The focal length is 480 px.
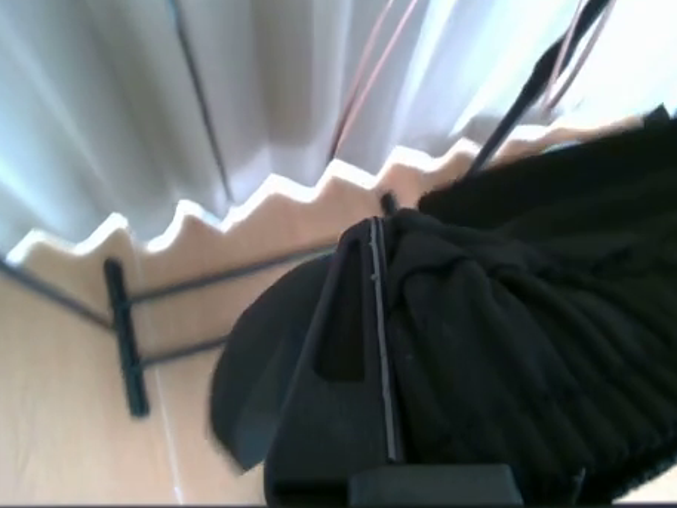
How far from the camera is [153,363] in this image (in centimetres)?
120.7

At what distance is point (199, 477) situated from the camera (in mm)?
1137

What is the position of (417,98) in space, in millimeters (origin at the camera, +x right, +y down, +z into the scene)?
(196, -385, 1197)

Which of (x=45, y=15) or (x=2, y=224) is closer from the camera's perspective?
(x=45, y=15)

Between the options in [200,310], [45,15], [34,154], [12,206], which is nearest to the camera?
[45,15]

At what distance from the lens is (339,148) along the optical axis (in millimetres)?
1307

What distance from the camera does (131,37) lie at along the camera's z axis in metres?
0.71

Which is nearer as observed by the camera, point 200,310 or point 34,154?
point 34,154

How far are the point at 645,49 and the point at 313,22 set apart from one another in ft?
2.99

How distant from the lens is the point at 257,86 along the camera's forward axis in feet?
3.03

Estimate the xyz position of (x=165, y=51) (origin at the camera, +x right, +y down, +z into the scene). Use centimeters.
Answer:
(-25.0, -29.4, 71.4)

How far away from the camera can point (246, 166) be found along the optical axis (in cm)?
114.9

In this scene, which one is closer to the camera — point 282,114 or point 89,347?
point 282,114

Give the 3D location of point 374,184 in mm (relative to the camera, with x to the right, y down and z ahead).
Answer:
(106, -204, 1421)

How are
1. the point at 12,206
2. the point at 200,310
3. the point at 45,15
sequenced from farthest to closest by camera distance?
1. the point at 200,310
2. the point at 12,206
3. the point at 45,15

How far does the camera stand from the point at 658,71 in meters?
1.30

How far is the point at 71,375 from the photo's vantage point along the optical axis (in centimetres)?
118.5

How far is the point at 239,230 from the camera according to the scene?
1.34 meters

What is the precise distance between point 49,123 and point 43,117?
0.050 feet

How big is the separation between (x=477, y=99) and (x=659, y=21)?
0.43m

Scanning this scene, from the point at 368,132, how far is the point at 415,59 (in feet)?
0.85

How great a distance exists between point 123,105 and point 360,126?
1.794 ft

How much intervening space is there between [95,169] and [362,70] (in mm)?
557
